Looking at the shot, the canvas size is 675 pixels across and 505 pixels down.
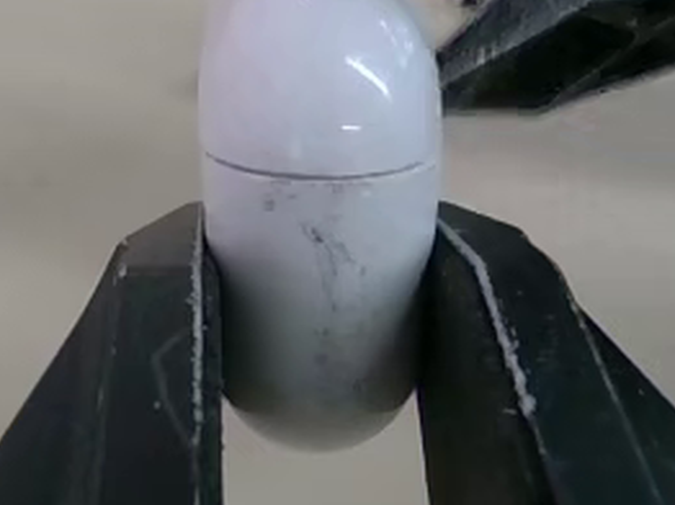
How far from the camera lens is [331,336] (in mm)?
83

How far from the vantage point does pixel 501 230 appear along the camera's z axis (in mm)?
86

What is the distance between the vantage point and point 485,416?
0.071 metres

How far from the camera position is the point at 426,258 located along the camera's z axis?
8.6 cm

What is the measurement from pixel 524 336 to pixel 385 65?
23 mm

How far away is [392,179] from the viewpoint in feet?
0.262

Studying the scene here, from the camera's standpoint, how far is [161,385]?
0.067m

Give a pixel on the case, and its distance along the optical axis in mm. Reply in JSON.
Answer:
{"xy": [318, 171], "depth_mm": 78}

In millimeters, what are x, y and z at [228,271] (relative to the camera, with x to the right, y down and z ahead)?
(-9, 1, 83)

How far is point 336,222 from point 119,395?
0.023 meters

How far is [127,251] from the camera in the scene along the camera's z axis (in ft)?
0.266

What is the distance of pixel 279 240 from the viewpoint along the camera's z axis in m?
0.080

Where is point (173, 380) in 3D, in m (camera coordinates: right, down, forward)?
(-0.011, 0.008, 0.067)
